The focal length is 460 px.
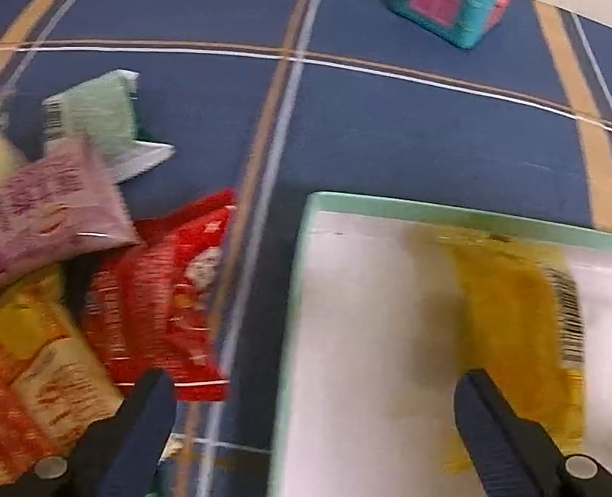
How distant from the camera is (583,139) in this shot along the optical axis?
0.261m

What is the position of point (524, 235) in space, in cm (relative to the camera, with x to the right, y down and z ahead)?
(10.2, -0.6, 19.7)

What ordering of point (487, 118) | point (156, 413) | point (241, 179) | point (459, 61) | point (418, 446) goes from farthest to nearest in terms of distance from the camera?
point (459, 61)
point (487, 118)
point (241, 179)
point (418, 446)
point (156, 413)

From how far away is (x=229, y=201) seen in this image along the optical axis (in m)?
0.184

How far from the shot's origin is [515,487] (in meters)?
0.072

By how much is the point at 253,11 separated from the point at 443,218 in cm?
20.5

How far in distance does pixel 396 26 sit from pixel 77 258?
256 millimetres

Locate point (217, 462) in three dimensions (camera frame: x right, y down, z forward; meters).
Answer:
(-0.037, 0.088, 0.171)

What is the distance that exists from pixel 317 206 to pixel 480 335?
0.087 m

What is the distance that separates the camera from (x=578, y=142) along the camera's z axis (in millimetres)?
259

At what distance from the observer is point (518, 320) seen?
16.3 centimetres

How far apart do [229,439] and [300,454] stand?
0.030m

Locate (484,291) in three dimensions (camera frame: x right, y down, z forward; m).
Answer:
(0.074, 0.018, 0.179)

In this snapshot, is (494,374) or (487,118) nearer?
(494,374)

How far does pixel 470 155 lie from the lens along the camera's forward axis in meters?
0.246

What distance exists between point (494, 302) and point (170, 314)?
0.125 m

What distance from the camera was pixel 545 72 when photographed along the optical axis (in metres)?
0.289

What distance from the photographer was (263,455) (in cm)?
17.4

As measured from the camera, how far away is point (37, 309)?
0.163m

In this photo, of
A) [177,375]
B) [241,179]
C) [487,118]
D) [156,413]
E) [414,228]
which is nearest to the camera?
[156,413]

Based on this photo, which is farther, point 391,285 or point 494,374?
point 391,285

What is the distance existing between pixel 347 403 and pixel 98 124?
7.09 inches

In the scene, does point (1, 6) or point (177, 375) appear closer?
point (177, 375)
